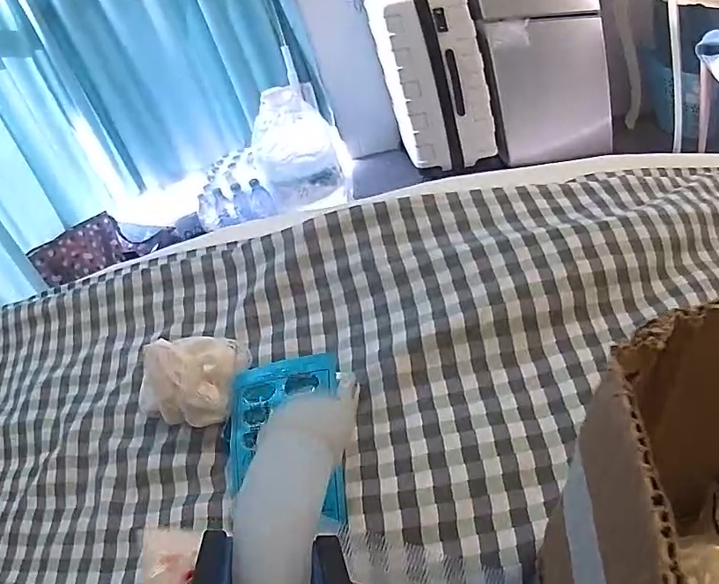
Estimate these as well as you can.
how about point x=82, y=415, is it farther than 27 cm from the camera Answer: yes
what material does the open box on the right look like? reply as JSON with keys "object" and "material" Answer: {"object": "open box", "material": "corrugated cardboard"}
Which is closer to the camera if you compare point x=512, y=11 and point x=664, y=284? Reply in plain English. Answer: Comparing point x=512, y=11 with point x=664, y=284, the nearer to the camera is point x=664, y=284.
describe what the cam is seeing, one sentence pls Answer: A wrist-camera view over a checkered cloth on a bed-like surface with a blue tray, a crumpled pale plastic bag and an open box on it, with teal curtains, water bottles, a white suitcase and a fridge-like appliance behind.
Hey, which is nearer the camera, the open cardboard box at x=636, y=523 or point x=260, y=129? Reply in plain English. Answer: Of the open cardboard box at x=636, y=523 and point x=260, y=129, nearest the camera position is the open cardboard box at x=636, y=523.
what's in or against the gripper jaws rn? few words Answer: a long, whitish, rounded object
